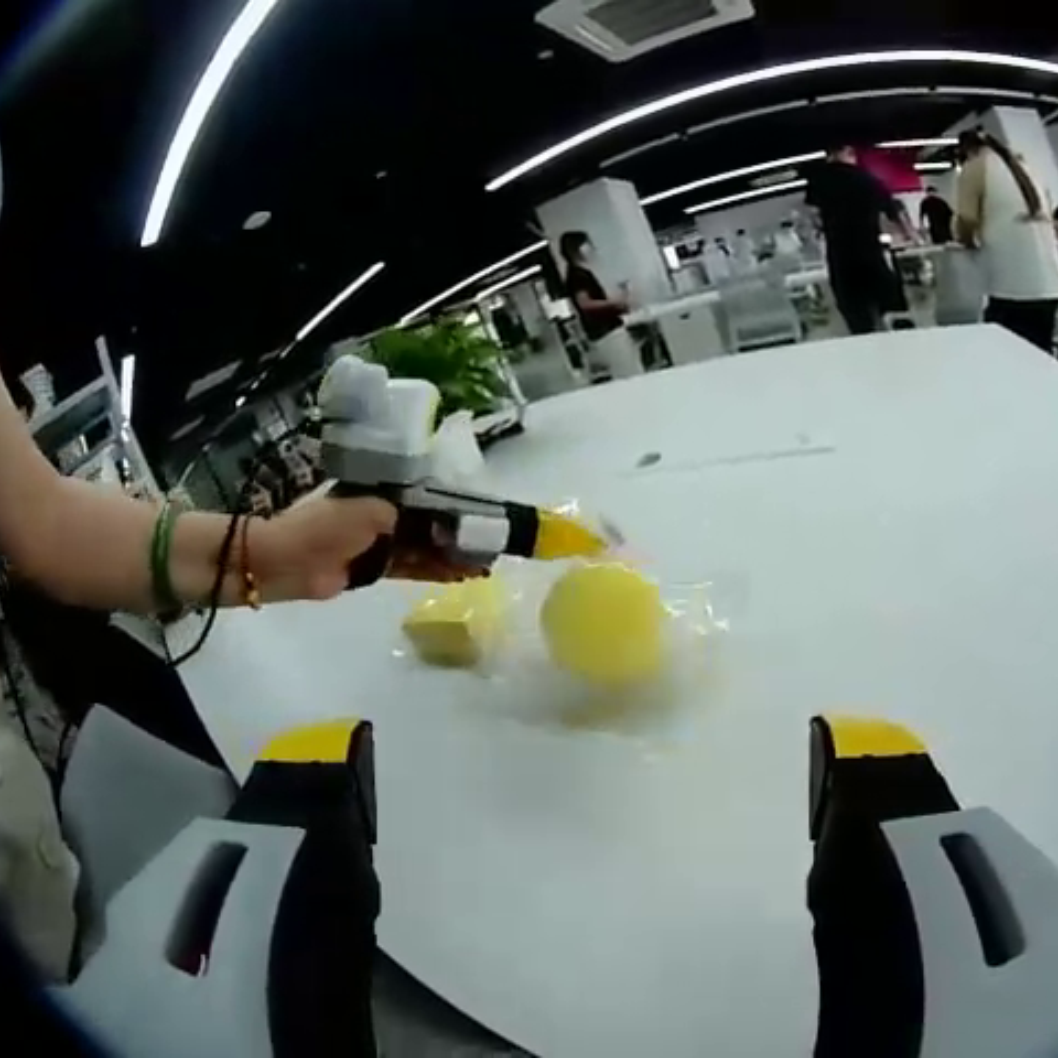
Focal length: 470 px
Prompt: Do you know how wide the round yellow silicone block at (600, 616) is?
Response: Around 75 millimeters

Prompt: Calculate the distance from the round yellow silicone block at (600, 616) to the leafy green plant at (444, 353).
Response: Around 686 millimeters

